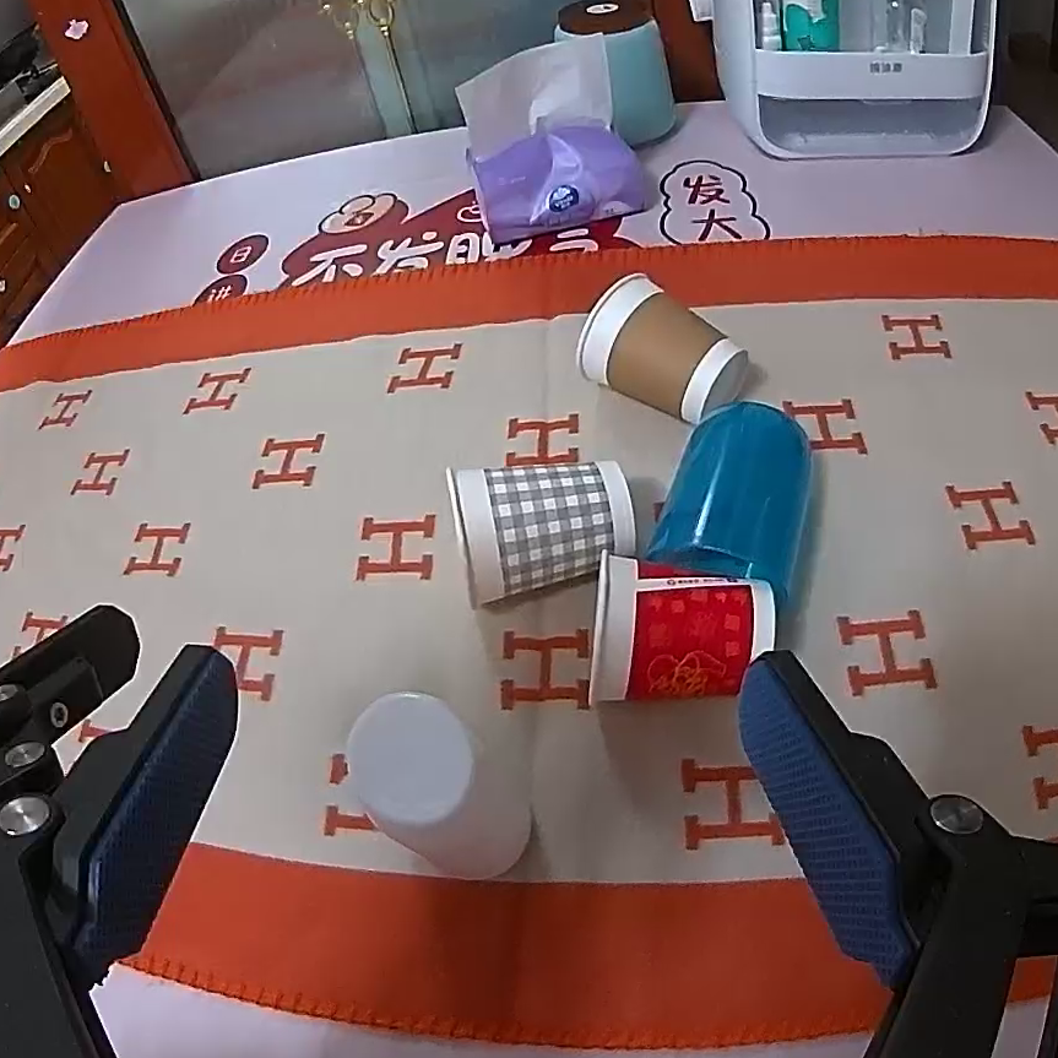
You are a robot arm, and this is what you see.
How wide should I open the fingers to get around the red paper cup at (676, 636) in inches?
2.2 inches
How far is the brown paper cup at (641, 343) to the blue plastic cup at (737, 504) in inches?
5.3 inches
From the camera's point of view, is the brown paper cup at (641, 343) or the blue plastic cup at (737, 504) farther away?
the brown paper cup
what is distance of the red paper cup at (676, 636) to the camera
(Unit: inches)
12.3 inches
